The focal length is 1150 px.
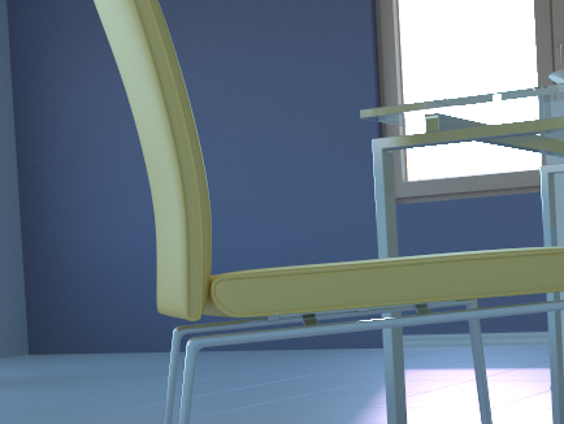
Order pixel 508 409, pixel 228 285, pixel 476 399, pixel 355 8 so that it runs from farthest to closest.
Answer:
pixel 355 8, pixel 476 399, pixel 508 409, pixel 228 285

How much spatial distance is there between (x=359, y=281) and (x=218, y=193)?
5.26 m

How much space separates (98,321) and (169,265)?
19.0ft

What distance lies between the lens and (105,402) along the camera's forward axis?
12.4 ft

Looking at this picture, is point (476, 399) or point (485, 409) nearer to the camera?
point (485, 409)

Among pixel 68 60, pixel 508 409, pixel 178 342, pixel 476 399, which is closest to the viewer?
pixel 178 342

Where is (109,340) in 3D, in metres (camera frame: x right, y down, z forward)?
(-0.99, 0.74, 6.76)

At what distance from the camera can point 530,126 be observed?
1483 millimetres

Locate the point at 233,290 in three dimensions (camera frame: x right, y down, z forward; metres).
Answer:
(-0.04, 0.07, 1.08)

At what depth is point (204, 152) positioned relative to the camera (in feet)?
21.0

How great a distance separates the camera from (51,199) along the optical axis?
703 cm

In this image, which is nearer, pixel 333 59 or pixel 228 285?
pixel 228 285

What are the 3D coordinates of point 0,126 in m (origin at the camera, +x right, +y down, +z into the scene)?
(-1.64, -0.49, 7.11)

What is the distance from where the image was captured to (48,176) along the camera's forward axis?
277 inches

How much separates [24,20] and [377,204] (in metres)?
5.90

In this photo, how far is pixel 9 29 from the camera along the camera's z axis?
7230 mm

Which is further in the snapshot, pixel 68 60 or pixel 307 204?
pixel 68 60

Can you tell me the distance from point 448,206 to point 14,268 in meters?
2.87

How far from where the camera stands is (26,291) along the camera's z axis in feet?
23.4

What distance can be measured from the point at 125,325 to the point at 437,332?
1994 millimetres

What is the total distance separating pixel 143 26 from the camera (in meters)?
1.09

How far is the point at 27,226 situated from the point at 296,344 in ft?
6.62

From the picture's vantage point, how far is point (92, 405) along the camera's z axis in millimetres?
3732
